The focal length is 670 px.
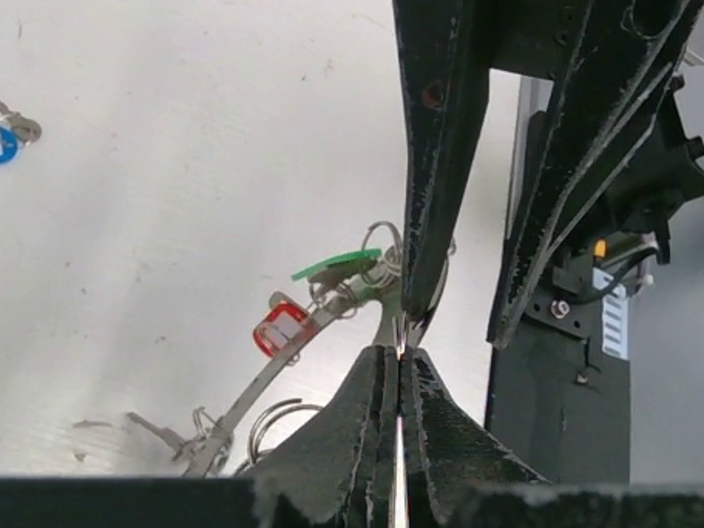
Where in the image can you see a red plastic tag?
(281, 326)

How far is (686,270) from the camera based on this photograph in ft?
1.972

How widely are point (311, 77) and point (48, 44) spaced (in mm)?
167

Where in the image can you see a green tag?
[338,270]

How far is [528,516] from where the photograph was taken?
32 millimetres

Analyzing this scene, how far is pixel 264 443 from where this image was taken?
0.379 meters

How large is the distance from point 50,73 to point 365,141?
20.3 centimetres

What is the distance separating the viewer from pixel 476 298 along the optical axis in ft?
1.574

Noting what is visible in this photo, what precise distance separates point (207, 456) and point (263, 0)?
1.057 feet

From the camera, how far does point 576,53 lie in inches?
4.97

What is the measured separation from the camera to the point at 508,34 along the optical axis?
0.140m

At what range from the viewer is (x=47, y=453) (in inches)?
13.09

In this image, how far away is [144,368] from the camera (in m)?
0.366

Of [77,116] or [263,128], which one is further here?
[263,128]

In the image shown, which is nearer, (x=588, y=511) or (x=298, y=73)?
(x=588, y=511)

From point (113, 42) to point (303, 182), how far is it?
144 millimetres

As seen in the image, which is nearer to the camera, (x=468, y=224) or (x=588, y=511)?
(x=588, y=511)

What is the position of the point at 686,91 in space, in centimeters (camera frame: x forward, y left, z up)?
(41.5, -21.5, 11.1)

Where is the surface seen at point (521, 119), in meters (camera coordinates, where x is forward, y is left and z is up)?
(0.563, -0.144, 0.122)
